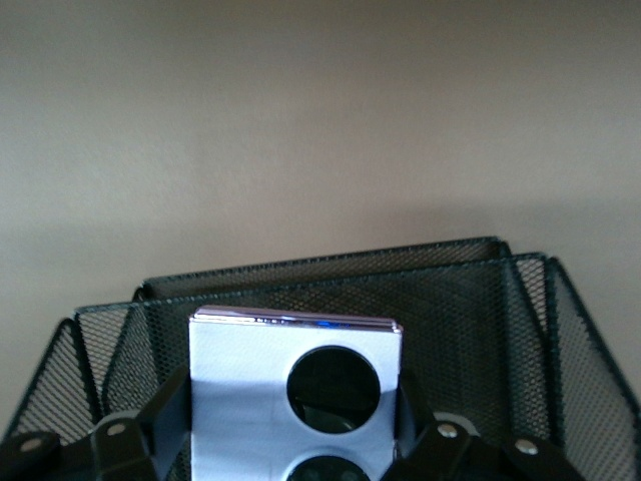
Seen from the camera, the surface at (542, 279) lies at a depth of 19.7 cm.
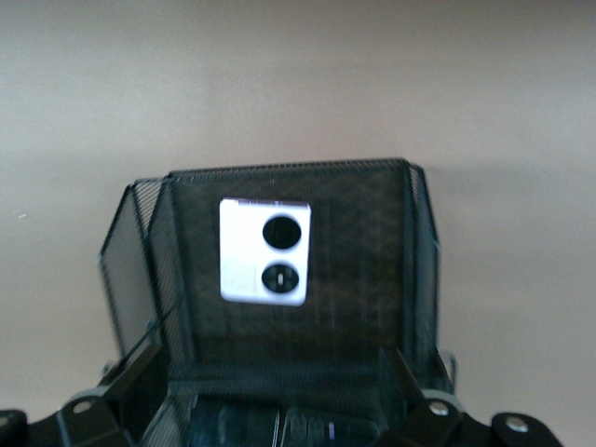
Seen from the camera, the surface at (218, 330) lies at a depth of 41.3 cm.
